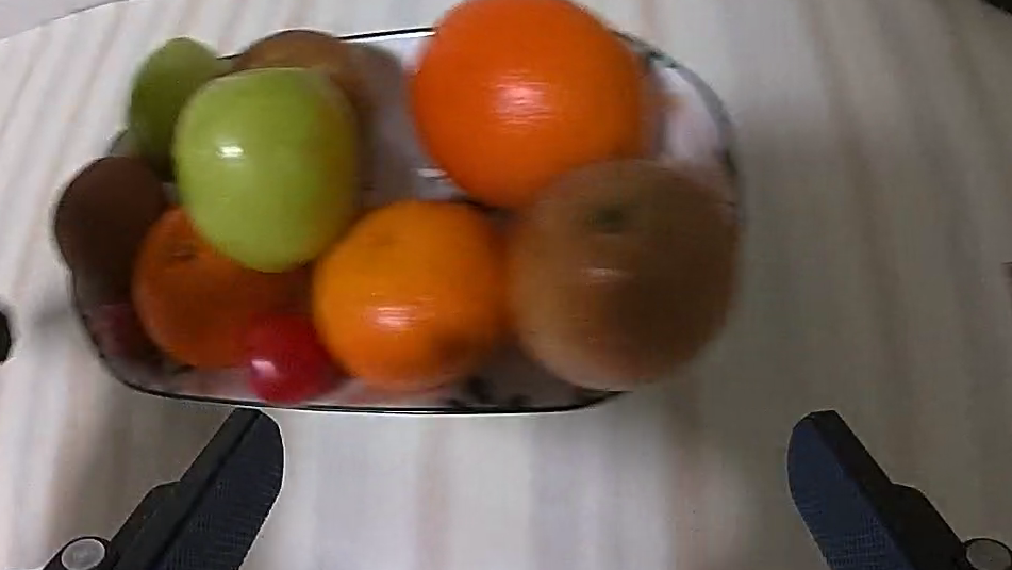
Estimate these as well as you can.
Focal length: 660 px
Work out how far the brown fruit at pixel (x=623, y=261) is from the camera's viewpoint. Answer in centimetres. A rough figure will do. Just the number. 15
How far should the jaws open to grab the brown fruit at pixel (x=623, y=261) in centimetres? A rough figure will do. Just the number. 6
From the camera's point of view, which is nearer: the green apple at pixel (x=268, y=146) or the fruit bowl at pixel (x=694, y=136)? green apple
